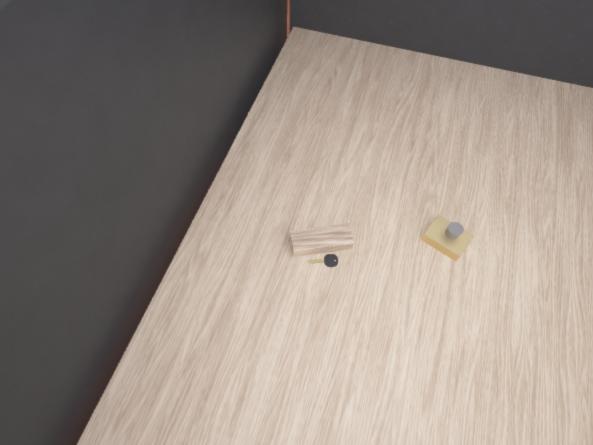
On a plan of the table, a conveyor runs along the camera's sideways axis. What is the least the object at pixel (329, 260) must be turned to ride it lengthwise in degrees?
3 degrees
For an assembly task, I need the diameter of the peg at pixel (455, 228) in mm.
29 mm
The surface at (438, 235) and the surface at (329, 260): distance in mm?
213 mm
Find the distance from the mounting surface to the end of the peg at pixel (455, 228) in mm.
18 mm
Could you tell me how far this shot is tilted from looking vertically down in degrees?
31 degrees
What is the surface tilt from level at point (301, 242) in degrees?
0 degrees
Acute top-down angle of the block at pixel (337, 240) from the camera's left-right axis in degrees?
10 degrees
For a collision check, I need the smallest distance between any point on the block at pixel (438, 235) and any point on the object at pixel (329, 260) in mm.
169 mm
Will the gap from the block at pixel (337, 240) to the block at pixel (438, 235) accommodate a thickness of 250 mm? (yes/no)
No
